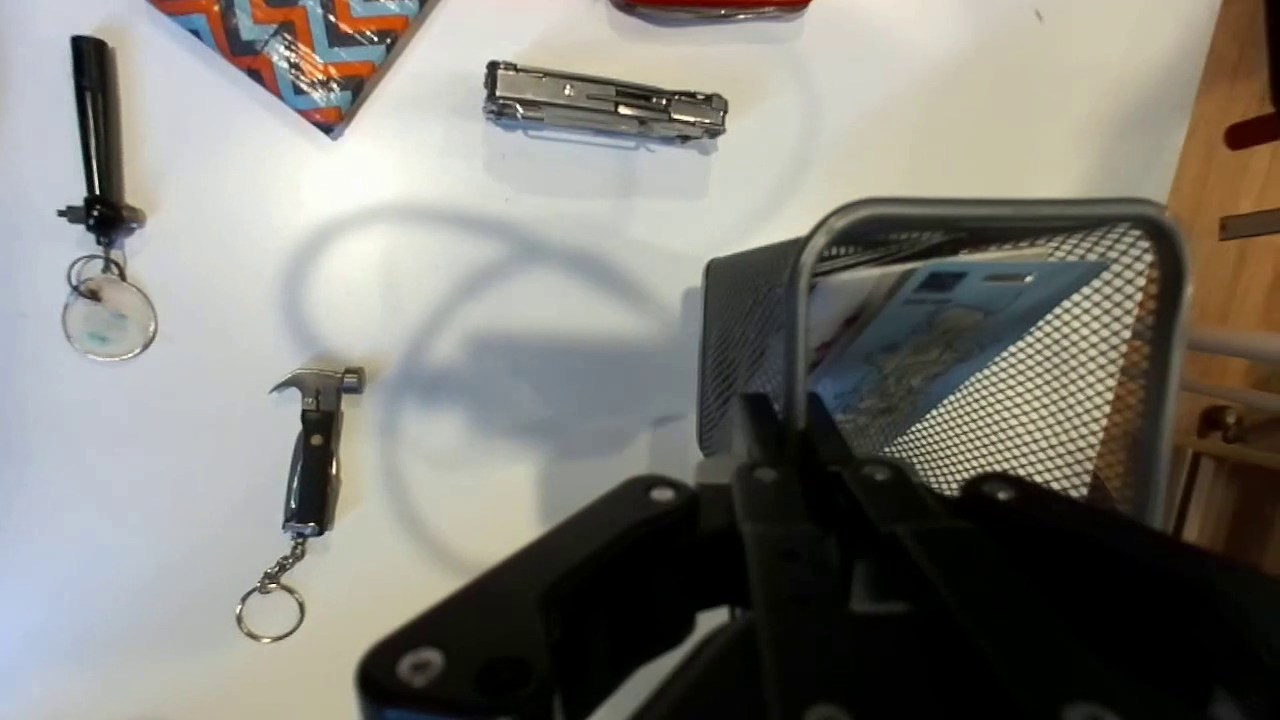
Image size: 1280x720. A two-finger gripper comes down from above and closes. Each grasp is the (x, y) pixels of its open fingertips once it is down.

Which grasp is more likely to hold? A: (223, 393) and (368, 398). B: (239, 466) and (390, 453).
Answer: B

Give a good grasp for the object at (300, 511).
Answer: [[261, 458], [371, 445]]

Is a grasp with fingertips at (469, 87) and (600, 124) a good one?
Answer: No

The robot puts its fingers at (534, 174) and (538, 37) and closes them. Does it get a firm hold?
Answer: Yes

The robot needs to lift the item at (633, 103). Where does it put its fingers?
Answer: [[600, 162], [605, 62]]

